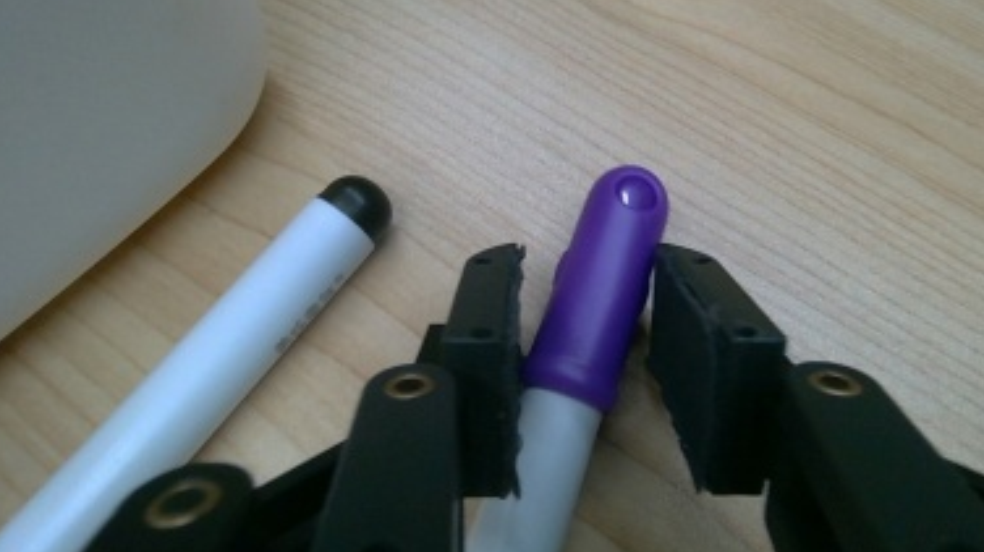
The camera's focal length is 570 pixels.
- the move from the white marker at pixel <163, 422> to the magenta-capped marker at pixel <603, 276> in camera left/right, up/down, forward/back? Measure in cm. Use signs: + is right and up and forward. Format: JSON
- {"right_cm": 7.2, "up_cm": 2.4, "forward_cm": -0.5}
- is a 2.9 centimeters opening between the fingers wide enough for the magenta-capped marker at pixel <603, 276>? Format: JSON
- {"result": true}
